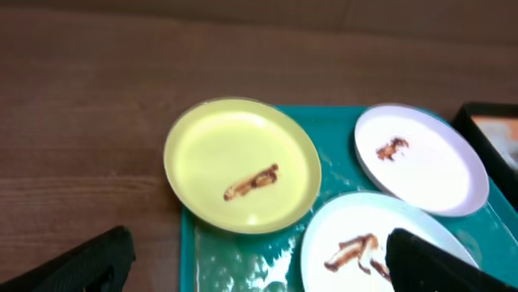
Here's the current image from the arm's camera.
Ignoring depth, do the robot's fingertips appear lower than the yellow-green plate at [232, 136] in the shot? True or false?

True

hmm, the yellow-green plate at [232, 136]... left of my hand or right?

Left

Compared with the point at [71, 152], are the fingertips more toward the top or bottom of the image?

Bottom

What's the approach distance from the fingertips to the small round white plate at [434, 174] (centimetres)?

Roughly 24.0 centimetres

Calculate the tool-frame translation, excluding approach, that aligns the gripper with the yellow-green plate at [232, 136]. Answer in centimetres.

Left 3.6 centimetres, down 6.8 centimetres

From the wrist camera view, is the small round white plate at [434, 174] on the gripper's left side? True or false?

False

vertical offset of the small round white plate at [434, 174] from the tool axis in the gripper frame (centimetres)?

Down 12.3 centimetres

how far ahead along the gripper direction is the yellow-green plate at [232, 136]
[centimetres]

Roughly 24.6 centimetres

